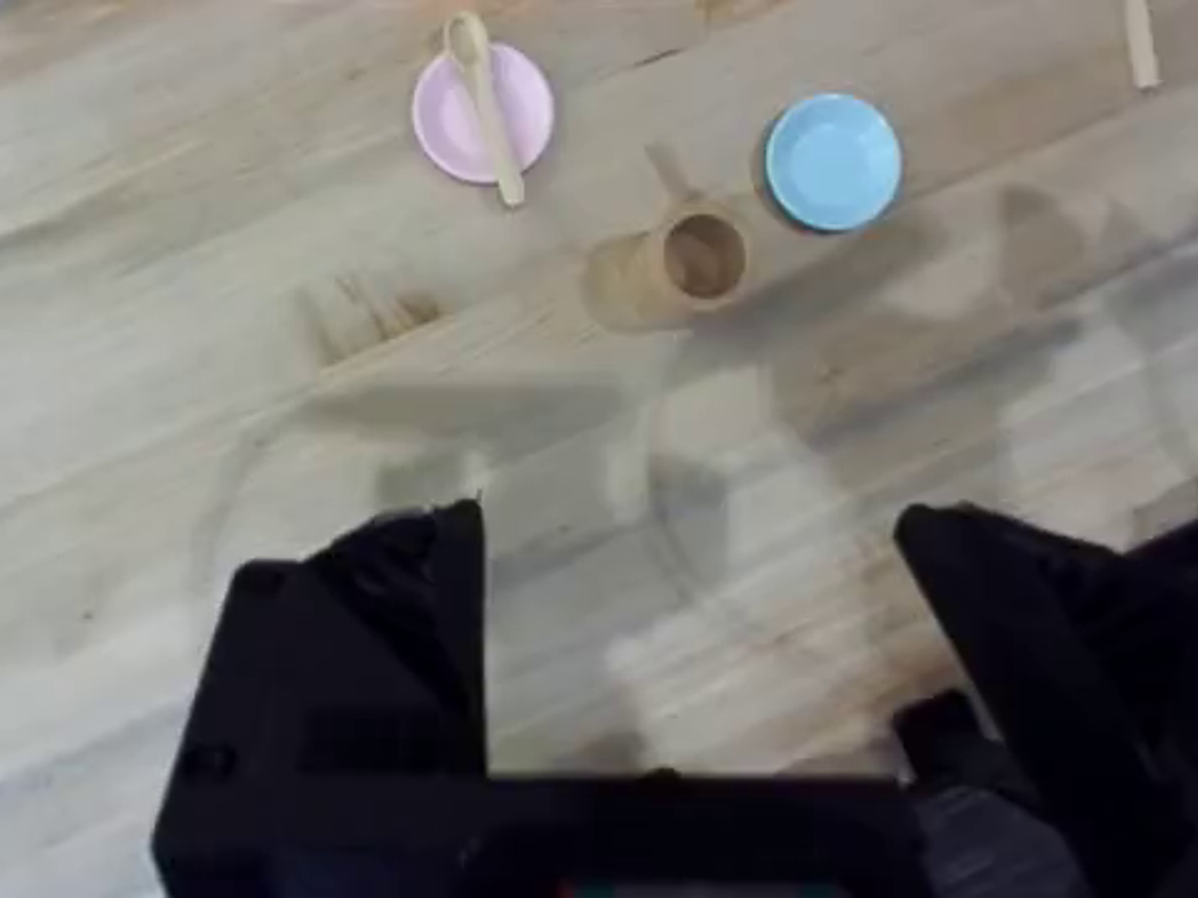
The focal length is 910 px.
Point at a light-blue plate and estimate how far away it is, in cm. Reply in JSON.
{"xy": [834, 160], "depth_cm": 52.8}
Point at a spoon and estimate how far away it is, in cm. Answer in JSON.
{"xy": [470, 53], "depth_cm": 50.7}
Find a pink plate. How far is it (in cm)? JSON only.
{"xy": [440, 103], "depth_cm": 51.3}
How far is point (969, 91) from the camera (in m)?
0.538
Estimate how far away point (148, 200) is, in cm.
50.7
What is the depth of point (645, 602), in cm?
52.4
